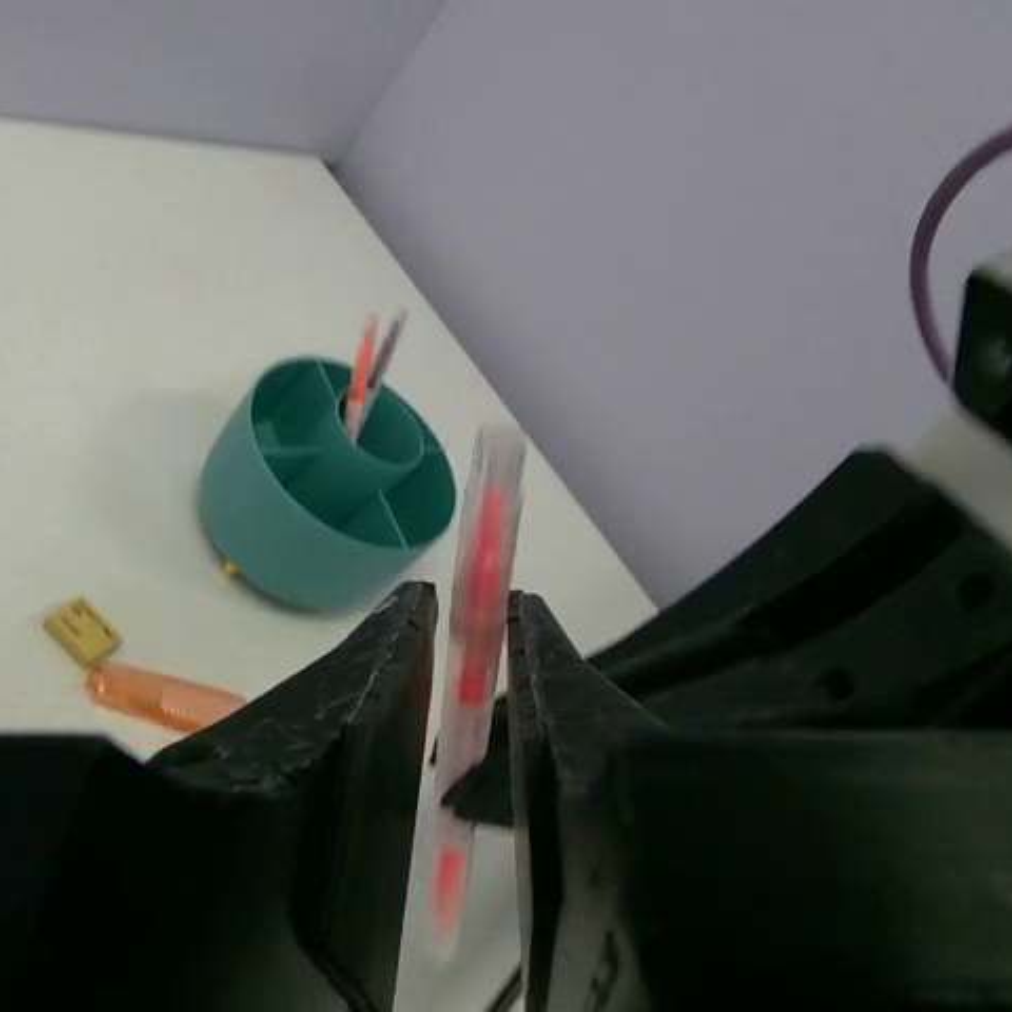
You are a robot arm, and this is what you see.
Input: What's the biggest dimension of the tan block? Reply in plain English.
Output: Around 36 mm long.
